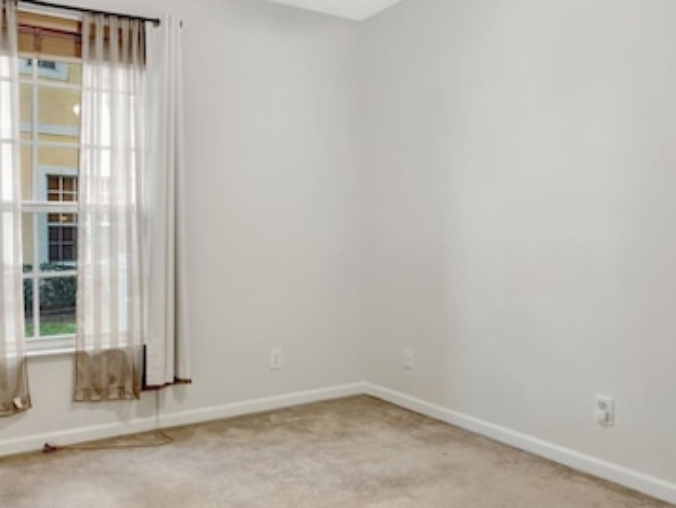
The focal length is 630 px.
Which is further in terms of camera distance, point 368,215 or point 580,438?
point 368,215

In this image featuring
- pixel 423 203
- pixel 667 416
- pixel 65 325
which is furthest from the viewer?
pixel 423 203

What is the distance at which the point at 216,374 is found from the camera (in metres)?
3.81

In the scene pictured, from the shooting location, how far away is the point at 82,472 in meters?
2.89

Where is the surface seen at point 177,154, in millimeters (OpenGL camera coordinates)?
(-928, 571, -3508)

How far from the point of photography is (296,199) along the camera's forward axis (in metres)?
4.16

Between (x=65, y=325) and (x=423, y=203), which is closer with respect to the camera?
(x=65, y=325)

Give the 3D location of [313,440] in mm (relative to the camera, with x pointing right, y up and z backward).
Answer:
(-144, -1020, -3447)

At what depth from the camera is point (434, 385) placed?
391 cm

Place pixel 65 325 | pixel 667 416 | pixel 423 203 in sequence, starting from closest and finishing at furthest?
pixel 667 416, pixel 65 325, pixel 423 203

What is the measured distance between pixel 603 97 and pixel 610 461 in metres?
1.66

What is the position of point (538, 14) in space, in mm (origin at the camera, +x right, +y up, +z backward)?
(1014, 1226, -3280)

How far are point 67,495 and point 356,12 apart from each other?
3.43 meters

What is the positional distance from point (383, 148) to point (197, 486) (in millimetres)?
2487

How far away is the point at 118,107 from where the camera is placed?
333 centimetres

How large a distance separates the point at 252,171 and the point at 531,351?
195 centimetres

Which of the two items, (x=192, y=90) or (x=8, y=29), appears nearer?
(x=8, y=29)

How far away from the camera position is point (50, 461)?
3.02 m

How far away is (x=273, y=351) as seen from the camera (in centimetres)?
406

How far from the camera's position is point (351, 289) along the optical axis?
4426 mm

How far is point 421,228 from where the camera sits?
4.00 metres

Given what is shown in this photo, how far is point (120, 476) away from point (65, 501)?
319 millimetres

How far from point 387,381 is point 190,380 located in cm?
139
